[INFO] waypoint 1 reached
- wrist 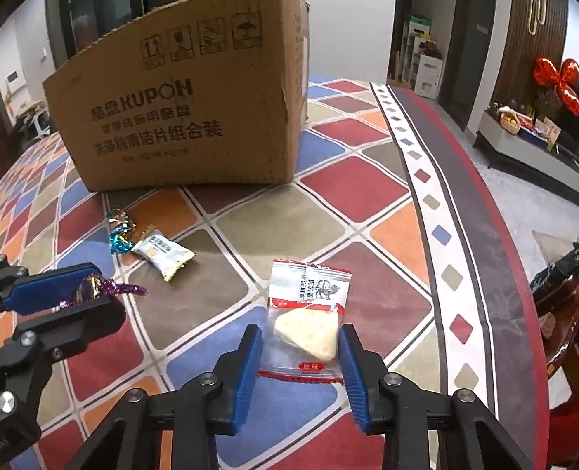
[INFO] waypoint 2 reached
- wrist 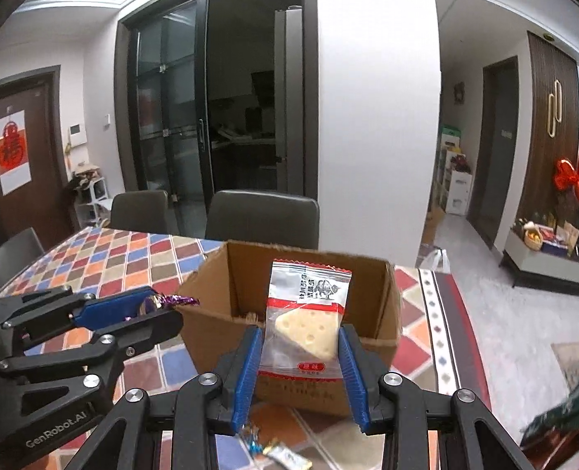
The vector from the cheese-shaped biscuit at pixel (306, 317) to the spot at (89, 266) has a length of 788 mm.
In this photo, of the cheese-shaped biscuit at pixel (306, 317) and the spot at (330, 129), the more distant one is the spot at (330, 129).
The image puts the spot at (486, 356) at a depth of 976 mm.
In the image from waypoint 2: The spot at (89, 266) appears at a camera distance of 598 mm.
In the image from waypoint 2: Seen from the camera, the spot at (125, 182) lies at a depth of 1723 mm.
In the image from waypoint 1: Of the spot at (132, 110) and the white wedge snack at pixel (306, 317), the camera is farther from the spot at (132, 110).
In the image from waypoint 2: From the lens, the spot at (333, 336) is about 111 mm away.
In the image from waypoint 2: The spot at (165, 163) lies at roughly 1681 mm from the camera.
